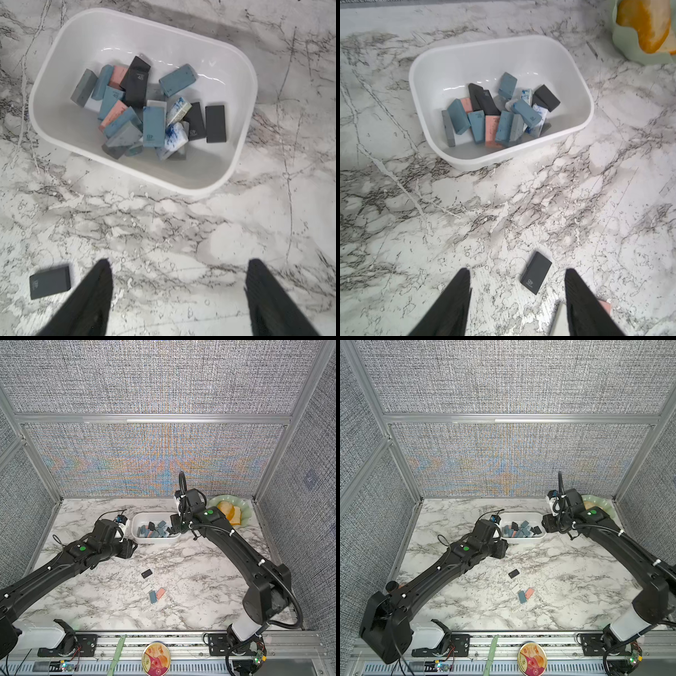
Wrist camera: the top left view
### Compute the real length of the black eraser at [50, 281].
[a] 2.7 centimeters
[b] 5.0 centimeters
b

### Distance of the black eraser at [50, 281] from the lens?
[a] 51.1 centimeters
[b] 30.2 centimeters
b

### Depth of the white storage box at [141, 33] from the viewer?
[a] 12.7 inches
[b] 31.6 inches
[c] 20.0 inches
a

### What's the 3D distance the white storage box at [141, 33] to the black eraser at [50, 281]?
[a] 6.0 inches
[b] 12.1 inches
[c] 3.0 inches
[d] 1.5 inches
b

